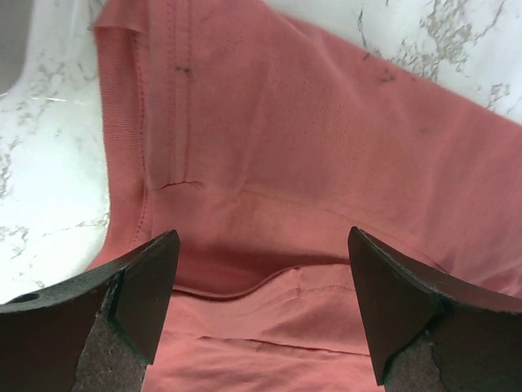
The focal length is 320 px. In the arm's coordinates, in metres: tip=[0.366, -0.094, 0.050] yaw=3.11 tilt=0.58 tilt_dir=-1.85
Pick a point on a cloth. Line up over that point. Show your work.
Cloth: pixel (262, 136)
Going straight down, the gripper lands at: (255, 217)
Gap right in the image ≈ 0.004 m
Gap up in the image ≈ 0.044 m
Image right, in the arm's axes = (cos(yaw), sin(yaw)) = (cos(3.11), sin(3.11)) = (-1.000, 0.032)
Image up, in the arm's axes = (-sin(yaw), cos(yaw)) = (-0.032, -1.000)
Move = gap right × image right + gap up × image up = 0.004 × (-1.000, 0.032) + 0.044 × (-0.032, -1.000) = (-0.005, -0.044) m
New position = tip + move = (0.366, -0.094) + (-0.005, -0.044) = (0.361, -0.138) m
Length of the move = √((-0.005)² + (-0.044)²) = 0.044 m
Already lined up (within 0.02 m)? 0.044 ≥ 0.02, so no
